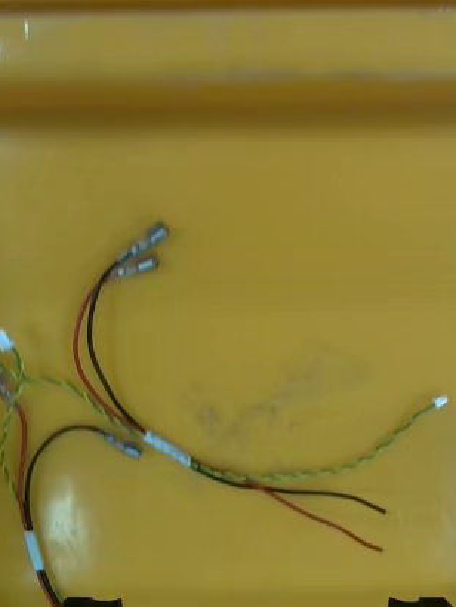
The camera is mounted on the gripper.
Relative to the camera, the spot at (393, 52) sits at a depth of 151 mm.
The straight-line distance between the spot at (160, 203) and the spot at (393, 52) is 107 mm.
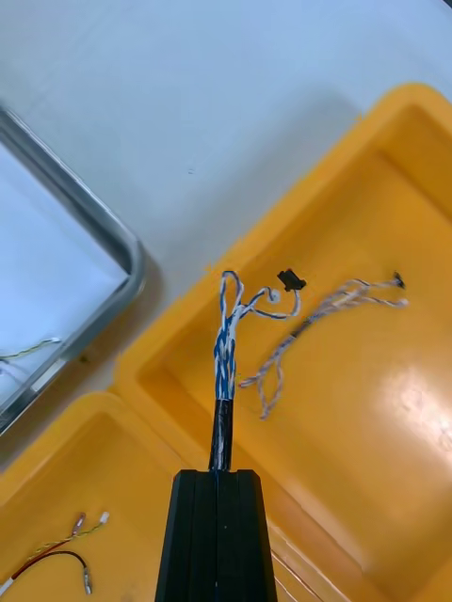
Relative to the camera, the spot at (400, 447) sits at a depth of 321 mm.
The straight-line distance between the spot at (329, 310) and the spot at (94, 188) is 231 mm.
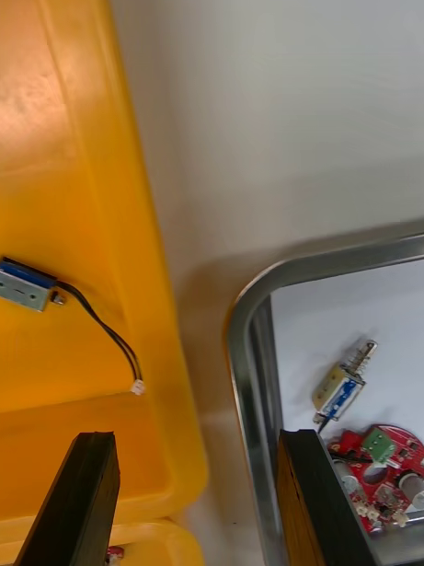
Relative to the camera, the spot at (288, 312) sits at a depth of 203 mm.
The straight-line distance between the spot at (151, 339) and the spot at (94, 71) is 83 mm.
